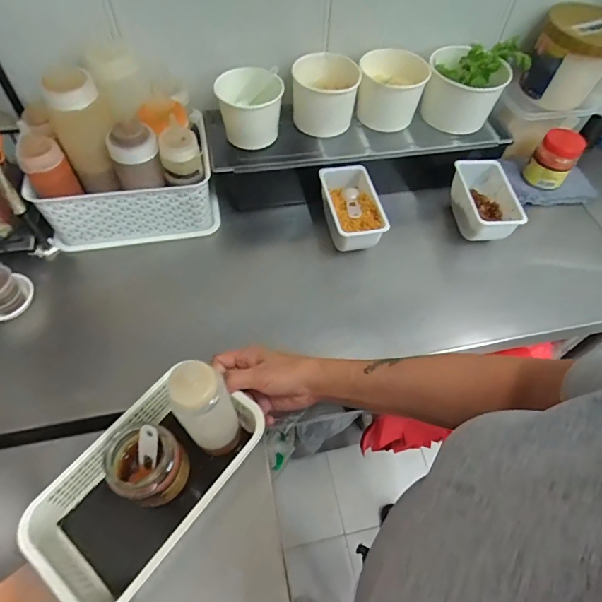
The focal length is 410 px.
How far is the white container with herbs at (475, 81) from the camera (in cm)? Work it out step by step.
Endpoints: (429, 63), (530, 63)
Actual size ≈ 16.8 cm
Apparent size = 530 − 429 = 101 px
Distance = focal length × actual size / apparent size = 410 × 16.8 / 101 = 68.2 cm
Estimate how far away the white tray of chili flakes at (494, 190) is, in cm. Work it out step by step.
Endpoints: (488, 160), (488, 241)
Actual size ≈ 13.0 cm
Apparent size = 241 − 160 = 81 px
Distance = focal length × actual size / apparent size = 410 × 13.0 / 81 = 65.8 cm
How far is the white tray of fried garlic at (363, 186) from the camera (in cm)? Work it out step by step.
Endpoints: (344, 166), (364, 249)
Actual size ≈ 13.2 cm
Apparent size = √((364 − 344)² + (249 − 166)²) = 85 px
Distance = focal length × actual size / apparent size = 410 × 13.2 / 85 = 63.7 cm
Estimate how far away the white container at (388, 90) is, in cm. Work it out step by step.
Endpoints: (392, 48), (392, 132)
Actual size ≈ 13.6 cm
Apparent size = 132 − 48 = 84 px
Distance = focal length × actual size / apparent size = 410 × 13.6 / 84 = 66.4 cm
